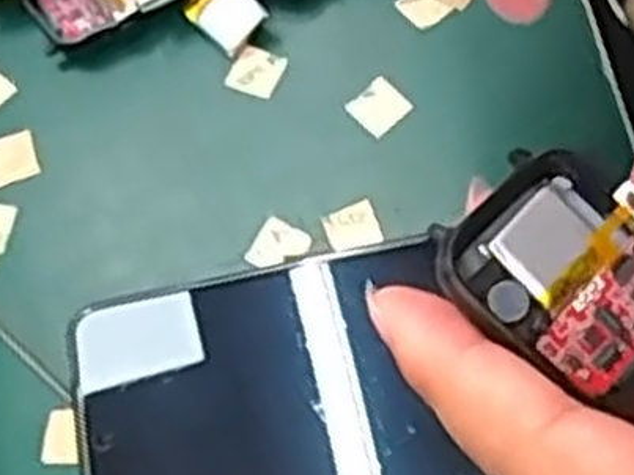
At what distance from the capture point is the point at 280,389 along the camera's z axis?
33.7 centimetres

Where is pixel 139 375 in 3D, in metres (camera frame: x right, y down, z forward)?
(-0.048, 0.039, 0.347)

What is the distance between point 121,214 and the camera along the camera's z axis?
380 mm

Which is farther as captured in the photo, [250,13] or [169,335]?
[250,13]

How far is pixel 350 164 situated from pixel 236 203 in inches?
1.43

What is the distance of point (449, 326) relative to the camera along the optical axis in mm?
198

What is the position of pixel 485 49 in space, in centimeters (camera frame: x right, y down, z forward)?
(5.3, -5.9, 37.1)

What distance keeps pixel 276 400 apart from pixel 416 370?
0.146 meters

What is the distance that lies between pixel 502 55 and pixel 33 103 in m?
0.148

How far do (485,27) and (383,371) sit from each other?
118mm

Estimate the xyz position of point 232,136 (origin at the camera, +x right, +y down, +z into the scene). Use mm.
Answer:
(-25, -31, 382)

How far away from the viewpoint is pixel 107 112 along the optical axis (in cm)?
39.5

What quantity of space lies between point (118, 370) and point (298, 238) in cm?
6.3

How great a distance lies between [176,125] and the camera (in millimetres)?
387

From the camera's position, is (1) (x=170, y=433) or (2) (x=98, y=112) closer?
(1) (x=170, y=433)

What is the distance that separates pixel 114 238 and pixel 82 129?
0.040 meters

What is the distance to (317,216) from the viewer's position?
36.5cm

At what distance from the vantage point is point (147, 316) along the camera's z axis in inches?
13.76

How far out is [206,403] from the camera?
1.120ft

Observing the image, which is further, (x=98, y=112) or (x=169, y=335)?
(x=98, y=112)

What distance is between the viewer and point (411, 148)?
1.201 feet
